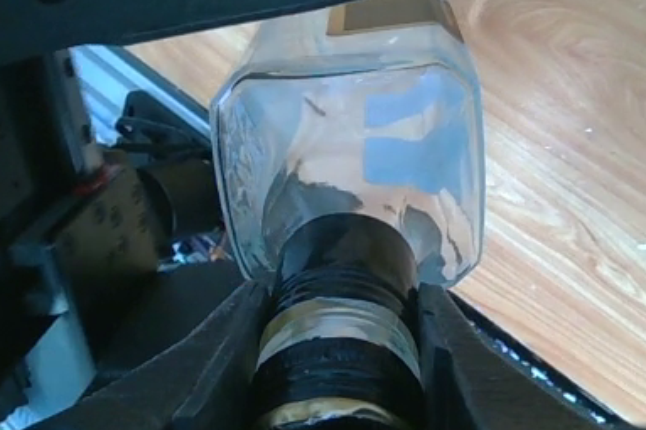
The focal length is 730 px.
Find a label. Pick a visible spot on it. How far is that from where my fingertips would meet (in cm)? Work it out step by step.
Where the fingertips would meet: at (343, 297), depth ~ 14.9 cm
Label: at (397, 10), depth ~ 18.7 cm
Ahead = object depth - fingertip depth = 18.7 - 14.9 = 3.8 cm
Right of the fingertips ~ 1.2 cm
Down from the fingertips ~ -6.9 cm
Total distance = sqrt(ahead**2 + right**2 + down**2) = sqrt(3.8**2 + 1.2**2 + (-6.9)**2) = 8.0 cm
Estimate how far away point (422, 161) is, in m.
0.180
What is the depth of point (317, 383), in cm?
10.6
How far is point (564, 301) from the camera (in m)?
0.434
